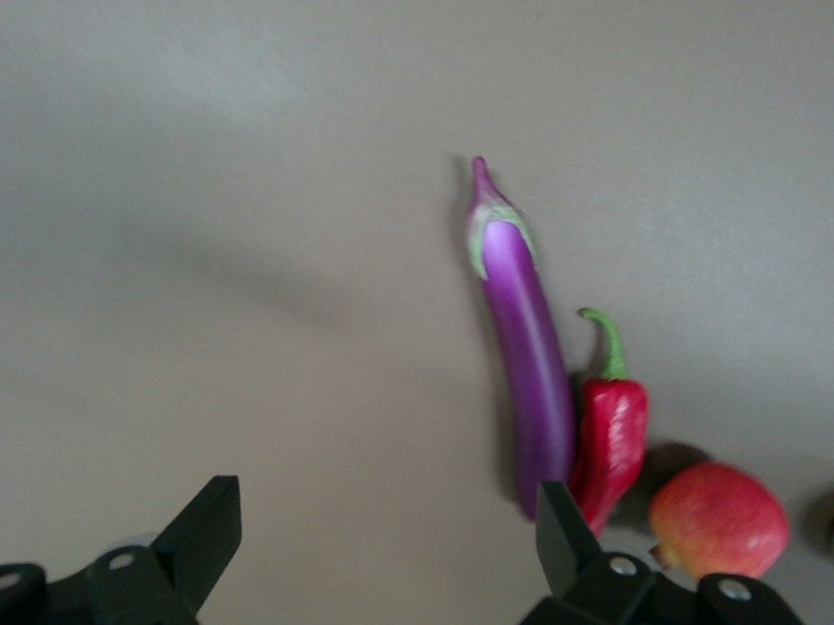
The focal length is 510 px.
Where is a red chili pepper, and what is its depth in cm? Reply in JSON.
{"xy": [615, 422], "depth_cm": 32.7}
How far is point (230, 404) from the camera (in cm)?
37.1
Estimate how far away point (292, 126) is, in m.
0.326
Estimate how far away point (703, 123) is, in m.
0.314
